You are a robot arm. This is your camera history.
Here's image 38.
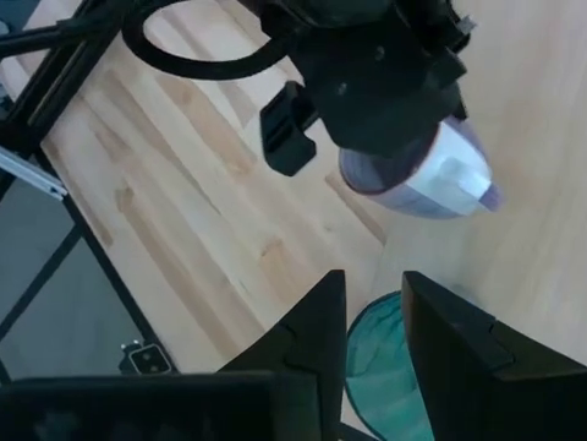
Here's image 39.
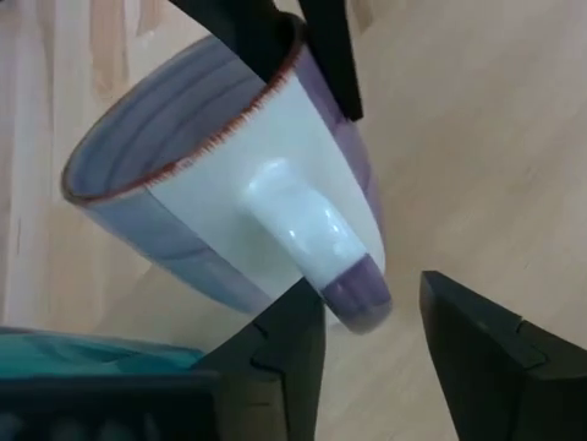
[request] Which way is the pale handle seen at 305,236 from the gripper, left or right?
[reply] left
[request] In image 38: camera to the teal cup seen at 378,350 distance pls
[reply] approx. 23.9 centimeters
